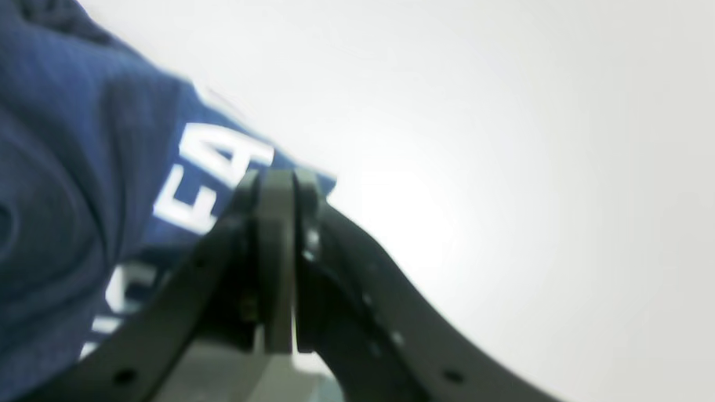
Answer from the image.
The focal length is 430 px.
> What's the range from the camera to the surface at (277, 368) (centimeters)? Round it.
About 19cm.
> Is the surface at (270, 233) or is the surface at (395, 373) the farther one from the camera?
the surface at (270, 233)
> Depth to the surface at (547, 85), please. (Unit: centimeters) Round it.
Looks like 23cm.
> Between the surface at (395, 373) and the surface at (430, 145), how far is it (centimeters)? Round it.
It's about 17cm.
